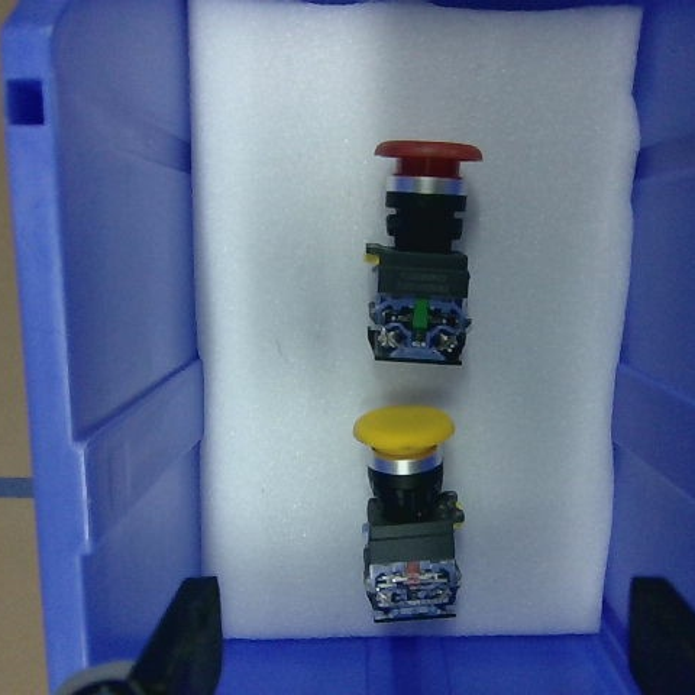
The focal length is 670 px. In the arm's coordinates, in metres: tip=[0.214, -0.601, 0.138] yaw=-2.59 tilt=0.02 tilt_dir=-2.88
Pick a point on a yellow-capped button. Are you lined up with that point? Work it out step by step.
Yellow-capped button: at (404, 494)
Where the gripper would land: (410, 477)
Gap right in the picture ~ -0.003 m
Gap up in the picture ~ -0.006 m
Picture right, in the arm's axes = (cos(yaw), sin(yaw)) = (cos(-2.59), sin(-2.59)) = (-0.852, -0.524)
Picture up, in the arm's axes = (-sin(yaw), cos(yaw)) = (0.524, -0.852)
Move = gap right * picture right + gap up * picture up = -0.003 * (-0.852, -0.524) + (-0.006) * (0.524, -0.852) = (-0.001, 0.007) m
Goal = tip + move = (0.214, -0.601) + (-0.001, 0.007) = (0.213, -0.594) m
Distance to move = sqrt((-0.001)**2 + 0.007**2) = 0.007 m
Lined up (within 0.02 m)? 0.007 < 0.02, so yes
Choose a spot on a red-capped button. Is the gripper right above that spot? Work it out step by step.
Red-capped button: at (422, 246)
Where the gripper would land: (410, 477)
Gap right in the picture ~ 0.005 m
Gap up in the picture ~ 0.085 m
Picture right, in the arm's axes = (cos(yaw), sin(yaw)) = (cos(-2.59), sin(-2.59)) = (-0.852, -0.524)
Picture up, in the arm's axes = (-sin(yaw), cos(yaw)) = (0.524, -0.852)
Move = gap right * picture right + gap up * picture up = 0.005 * (-0.852, -0.524) + 0.085 * (0.524, -0.852) = (0.040, -0.075) m
Goal = tip + move = (0.214, -0.601) + (0.040, -0.075) = (0.254, -0.676) m
Distance to move = sqrt(0.040**2 + (-0.075)**2) = 0.085 m
Lined up (within 0.02 m)? 0.085 >= 0.02, so no
